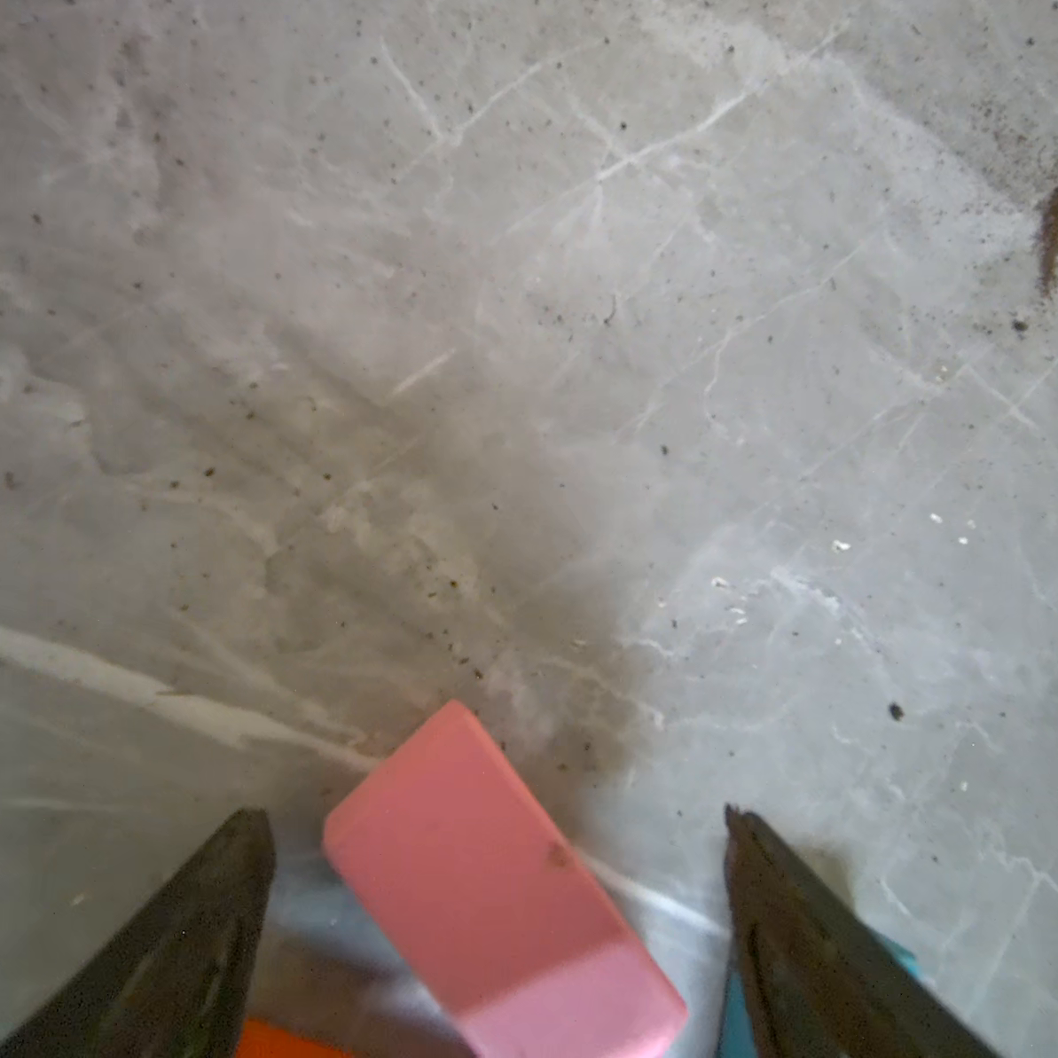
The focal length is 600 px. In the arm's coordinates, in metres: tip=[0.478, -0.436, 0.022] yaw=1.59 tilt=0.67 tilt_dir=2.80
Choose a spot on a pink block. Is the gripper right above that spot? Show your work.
Pink block: at (487, 889)
Going straight down, the gripper lands at: (488, 844)
Offset right in the image: about -0.003 m
Offset up in the image: about -0.003 m
Image right, in the arm's axes = (cos(yaw), sin(yaw)) = (cos(1.59), sin(1.59)) = (-0.019, 1.000)
Image up, in the arm's axes = (-sin(yaw), cos(yaw)) = (-1.000, -0.019)
Move = offset right * image right + offset up * image up = -0.003 * (-0.019, 1.000) + (-0.003) * (-1.000, -0.019) = (0.003, -0.003) m
New position = tip + move = (0.478, -0.436) + (0.003, -0.003) = (0.481, -0.439) m
Distance to move = sqrt(0.003^2 + (-0.003)^2) = 0.004 m
Lined up (within 0.02 m)? 0.004 < 0.02, so yes
